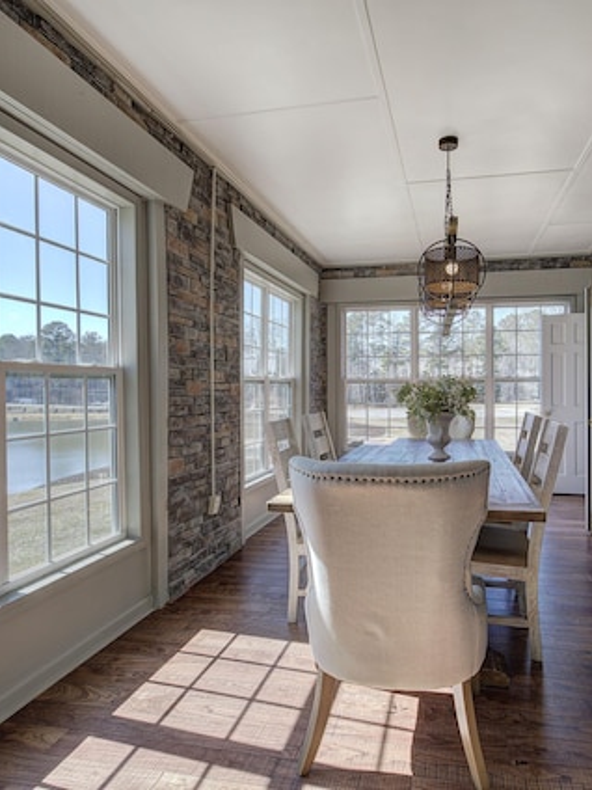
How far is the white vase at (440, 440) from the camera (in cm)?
289.3
